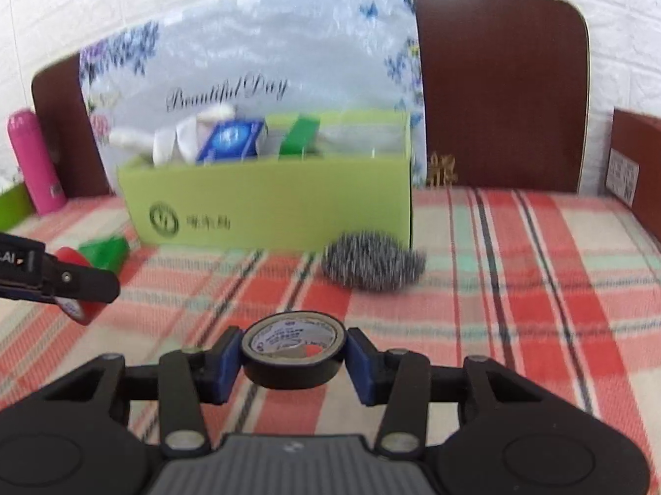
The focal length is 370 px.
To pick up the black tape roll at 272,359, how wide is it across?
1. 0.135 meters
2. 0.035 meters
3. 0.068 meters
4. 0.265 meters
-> 2.
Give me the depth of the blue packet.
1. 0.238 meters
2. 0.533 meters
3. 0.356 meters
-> 3.
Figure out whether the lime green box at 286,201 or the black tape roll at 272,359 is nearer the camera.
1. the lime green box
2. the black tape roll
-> 2.
